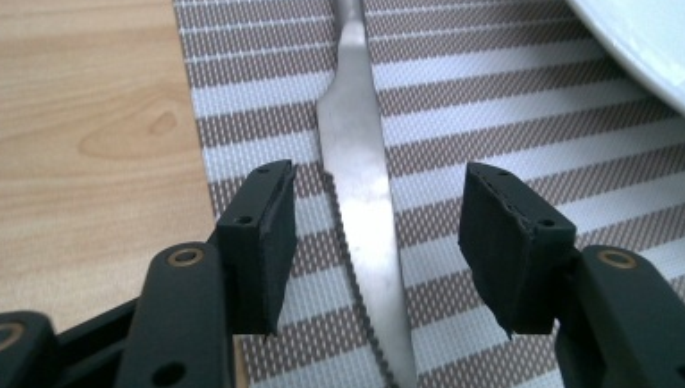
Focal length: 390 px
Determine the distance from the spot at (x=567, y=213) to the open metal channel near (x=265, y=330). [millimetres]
No open metal channel in view, so I can't say.
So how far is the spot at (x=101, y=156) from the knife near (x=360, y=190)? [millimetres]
77 millimeters or so.
